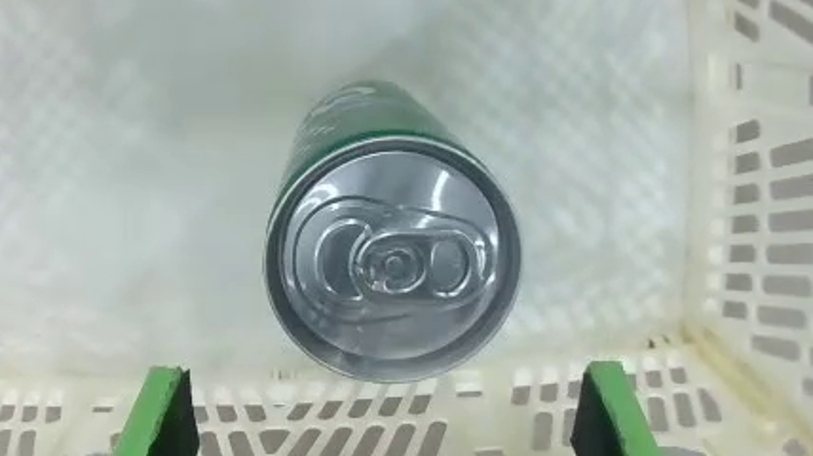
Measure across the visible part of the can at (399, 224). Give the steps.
Physical size ~ 5.1 cm
Endpoints: (288, 336), (470, 154)
Apparent size = sqrt((470 - 288)**2 + (336 - 154)**2) = 257 px
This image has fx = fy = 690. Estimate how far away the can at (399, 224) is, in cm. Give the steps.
Depth = focal length * physical size / apparent size = 690 * 5.1 / 257 = 13.7 cm
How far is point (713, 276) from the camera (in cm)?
25.3
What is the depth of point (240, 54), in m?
0.254
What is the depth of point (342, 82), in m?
0.255
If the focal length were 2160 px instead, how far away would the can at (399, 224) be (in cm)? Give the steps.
Depth = focal length * physical size / apparent size = 2160 * 5.1 / 257 = 42.9 cm
